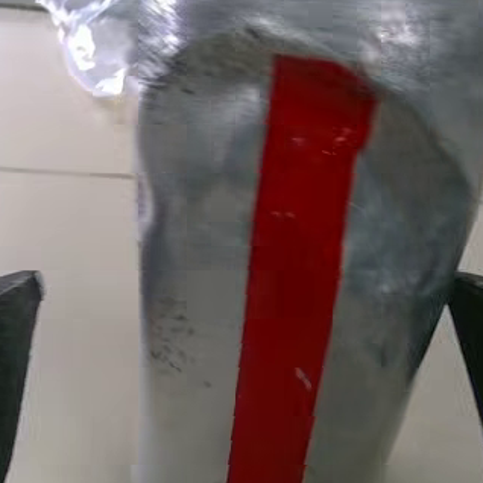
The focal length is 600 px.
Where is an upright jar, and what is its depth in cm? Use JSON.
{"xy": [318, 230], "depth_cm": 7.1}
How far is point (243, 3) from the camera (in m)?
0.07
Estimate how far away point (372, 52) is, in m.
0.06
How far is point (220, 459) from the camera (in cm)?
9.1
